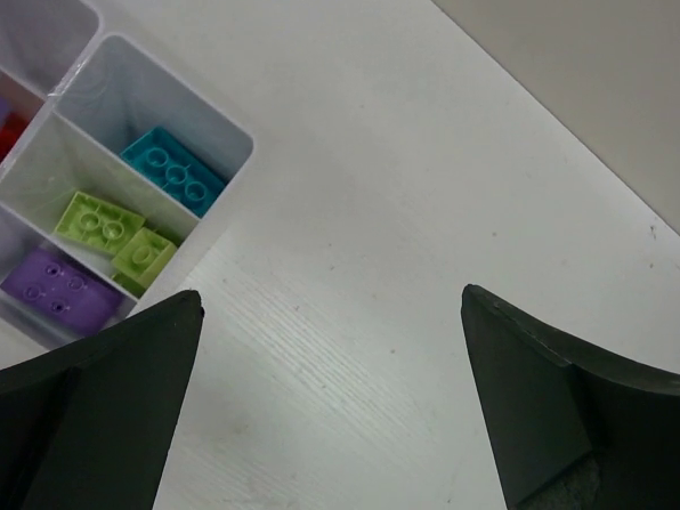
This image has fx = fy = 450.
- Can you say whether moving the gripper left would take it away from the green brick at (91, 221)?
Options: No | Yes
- No
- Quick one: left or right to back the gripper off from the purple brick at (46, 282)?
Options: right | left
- right
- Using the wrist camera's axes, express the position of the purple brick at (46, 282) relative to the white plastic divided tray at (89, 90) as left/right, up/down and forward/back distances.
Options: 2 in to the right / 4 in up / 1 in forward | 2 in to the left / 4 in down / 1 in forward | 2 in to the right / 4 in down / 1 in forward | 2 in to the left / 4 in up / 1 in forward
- 2 in to the left / 4 in down / 1 in forward
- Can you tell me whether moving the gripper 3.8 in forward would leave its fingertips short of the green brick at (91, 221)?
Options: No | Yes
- Yes
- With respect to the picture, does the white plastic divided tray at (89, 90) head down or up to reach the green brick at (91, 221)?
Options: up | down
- down
